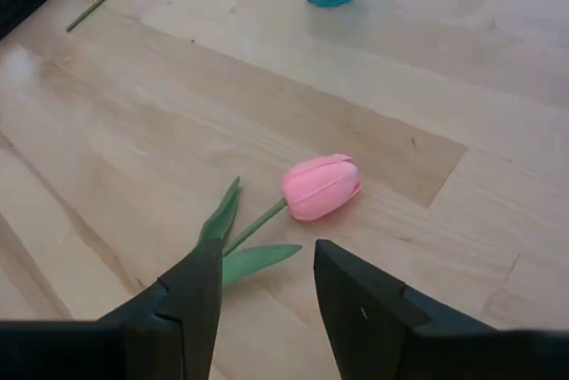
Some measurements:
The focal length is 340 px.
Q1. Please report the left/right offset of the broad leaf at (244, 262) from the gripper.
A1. left by 0.7 cm

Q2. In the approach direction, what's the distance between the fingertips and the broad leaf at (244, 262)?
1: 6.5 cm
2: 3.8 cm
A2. 1: 6.5 cm

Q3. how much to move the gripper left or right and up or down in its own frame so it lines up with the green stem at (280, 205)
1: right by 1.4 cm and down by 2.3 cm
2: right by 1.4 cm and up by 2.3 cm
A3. 1: right by 1.4 cm and down by 2.3 cm

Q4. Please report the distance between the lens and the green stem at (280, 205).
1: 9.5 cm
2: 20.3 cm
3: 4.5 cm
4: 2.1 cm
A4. 2: 20.3 cm

